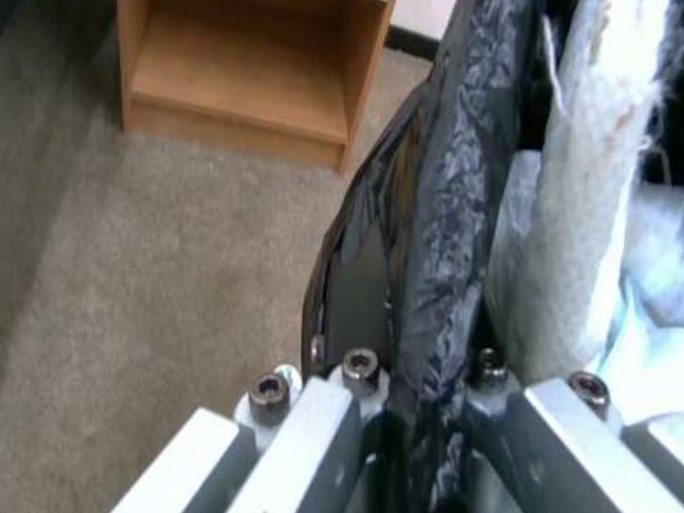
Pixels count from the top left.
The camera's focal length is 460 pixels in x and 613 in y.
Identify the one closer to the camera: the point at (x=44, y=348) or the point at (x=339, y=164).
The point at (x=44, y=348), I think.
Which one is less deep in the scene, the point at (x=165, y=161) or the point at (x=323, y=0)?
The point at (x=165, y=161) is nearer the lens.
Distance of the point at (x=244, y=120) relative to the point at (x=353, y=132)?
Roughly 7.5 inches.
Depth order question: does the point at (x=265, y=286) come after the point at (x=353, y=132) going away from the camera?
No
Camera-to-point at (x=244, y=120) range?
Maybe 30.5 inches.
